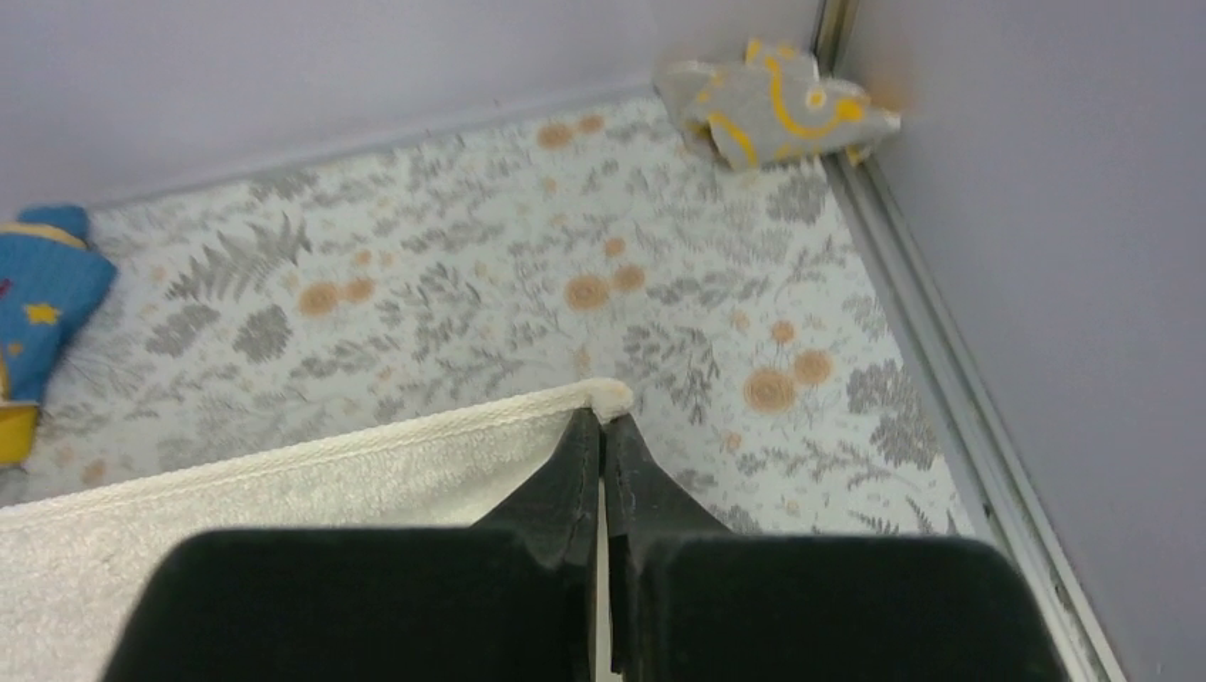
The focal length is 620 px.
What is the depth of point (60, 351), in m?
0.604
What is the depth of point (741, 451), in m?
0.477
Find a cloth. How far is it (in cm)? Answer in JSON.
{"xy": [760, 114], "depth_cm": 54.7}
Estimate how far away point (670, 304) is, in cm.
54.3
